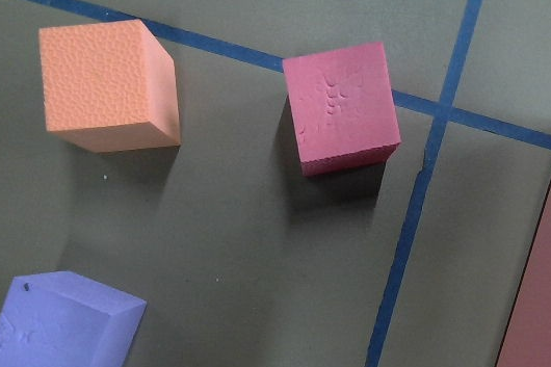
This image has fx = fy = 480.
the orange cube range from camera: 27.7 cm.
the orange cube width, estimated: 8.1 cm.
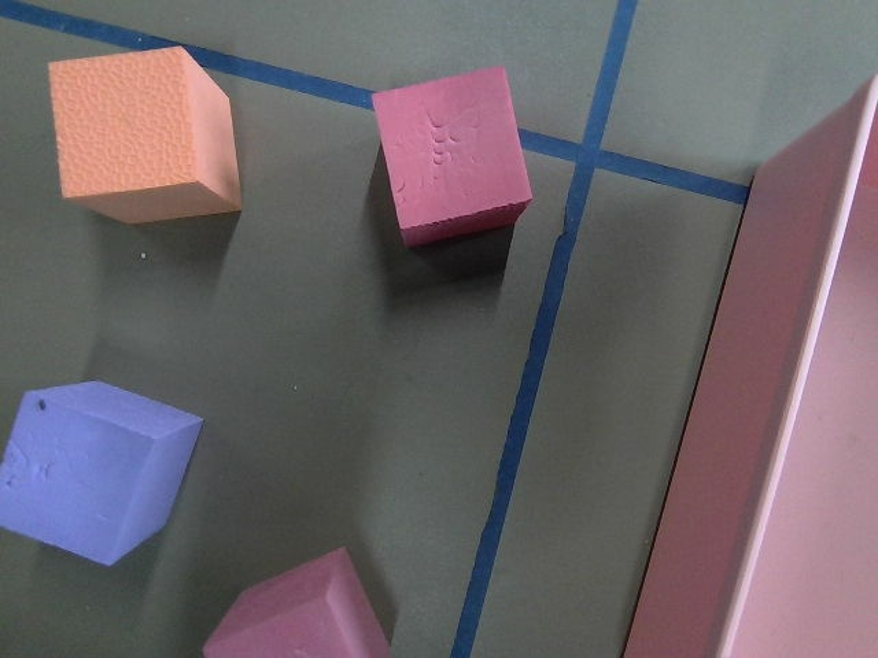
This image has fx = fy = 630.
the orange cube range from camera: 27.6 cm.
